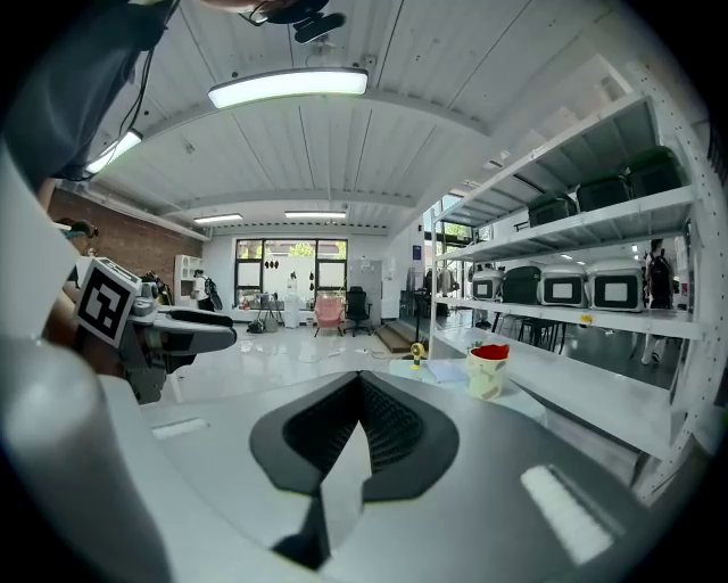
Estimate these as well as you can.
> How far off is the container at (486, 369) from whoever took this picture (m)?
Around 0.59 m
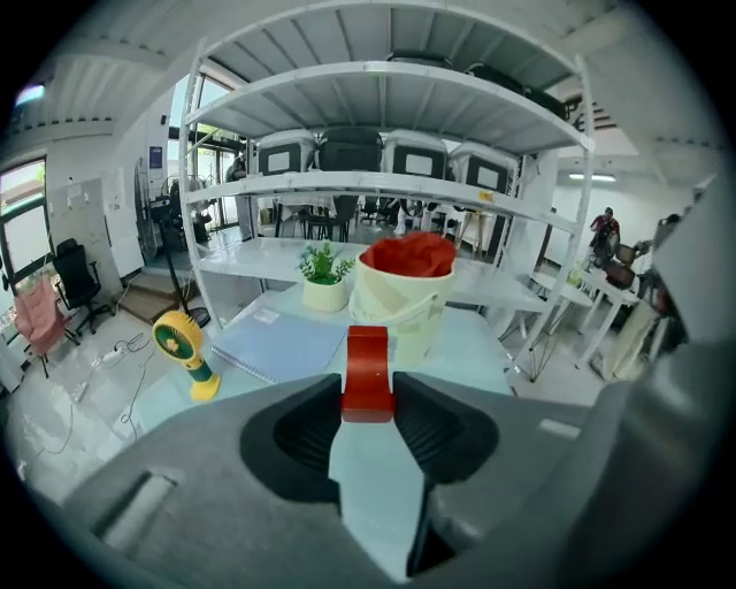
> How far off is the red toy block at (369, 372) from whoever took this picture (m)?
Around 0.11 m
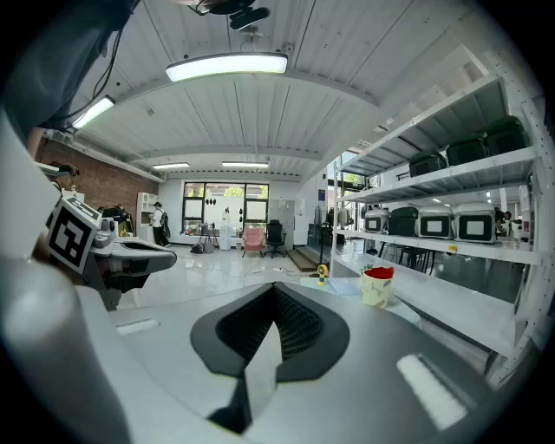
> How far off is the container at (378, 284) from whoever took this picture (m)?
Around 0.56 m
